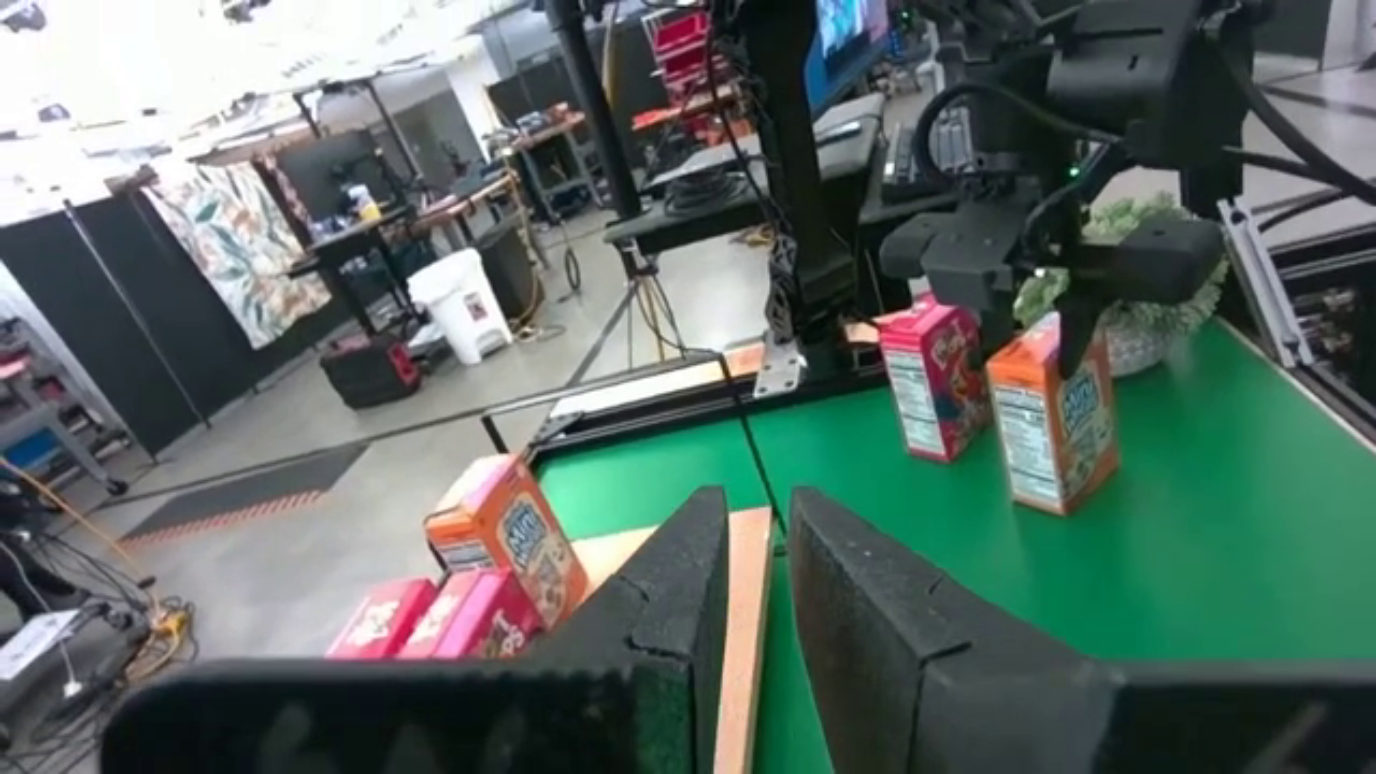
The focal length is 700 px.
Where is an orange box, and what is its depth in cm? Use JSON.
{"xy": [1058, 422], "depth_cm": 45.8}
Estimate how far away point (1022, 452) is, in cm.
48.9
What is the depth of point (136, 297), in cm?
484.1
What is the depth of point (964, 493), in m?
0.547
